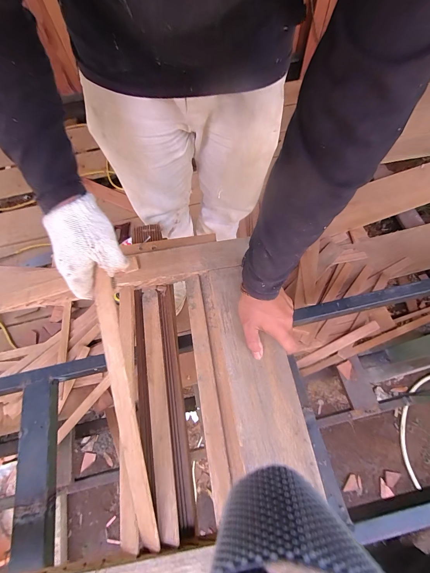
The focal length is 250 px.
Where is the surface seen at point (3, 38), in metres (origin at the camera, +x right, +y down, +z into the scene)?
(-0.210, -0.246, 0.252)

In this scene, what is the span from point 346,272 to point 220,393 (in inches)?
31.70

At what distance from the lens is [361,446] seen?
1415mm

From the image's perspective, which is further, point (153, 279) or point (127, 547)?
point (153, 279)

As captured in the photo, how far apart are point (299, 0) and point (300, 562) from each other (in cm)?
60.6

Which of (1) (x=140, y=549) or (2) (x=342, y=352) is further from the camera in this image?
(2) (x=342, y=352)

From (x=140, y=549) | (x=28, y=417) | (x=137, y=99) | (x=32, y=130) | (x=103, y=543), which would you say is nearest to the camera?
(x=32, y=130)

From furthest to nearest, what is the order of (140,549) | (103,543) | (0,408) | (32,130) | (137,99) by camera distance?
1. (103,543)
2. (0,408)
3. (137,99)
4. (140,549)
5. (32,130)

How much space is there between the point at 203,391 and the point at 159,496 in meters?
0.147

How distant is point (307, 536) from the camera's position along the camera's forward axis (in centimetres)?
32.2

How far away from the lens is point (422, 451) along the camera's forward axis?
1373 mm

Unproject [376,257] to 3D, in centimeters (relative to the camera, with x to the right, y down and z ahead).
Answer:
(64.5, -11.5, 101.7)

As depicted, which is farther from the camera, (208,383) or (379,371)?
(379,371)

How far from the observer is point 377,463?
136.7 centimetres

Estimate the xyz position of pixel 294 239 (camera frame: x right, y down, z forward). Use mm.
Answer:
(98, -58, 311)

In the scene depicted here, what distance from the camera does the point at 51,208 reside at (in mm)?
299

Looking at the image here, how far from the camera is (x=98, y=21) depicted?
33.5 cm

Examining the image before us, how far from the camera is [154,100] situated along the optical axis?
42.0 centimetres

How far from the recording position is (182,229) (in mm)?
711

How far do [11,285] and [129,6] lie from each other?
487mm

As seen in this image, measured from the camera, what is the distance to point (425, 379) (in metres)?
1.500

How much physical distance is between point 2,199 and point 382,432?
2292 mm

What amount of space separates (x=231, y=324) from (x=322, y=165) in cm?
27.2
